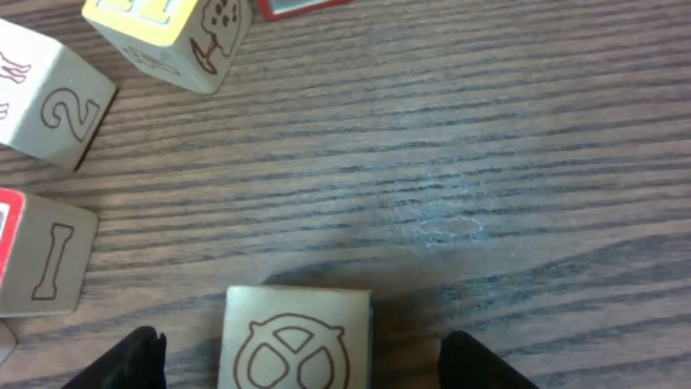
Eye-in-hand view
**Question:** quick one: does the lettered cube at (16, 89) move right or left to get to the animal cube at (168, 9)?
**Answer:** right

**Question:** with the animal cube at (168, 9) as reference, is the lettered cube at (16, 89) up or down in the image
**Answer:** down

**Question:** If the gripper moves 6 centimetres forward, will its fingertips overshoot the lettered cube at (16, 89)? Yes or no?
**Answer:** yes

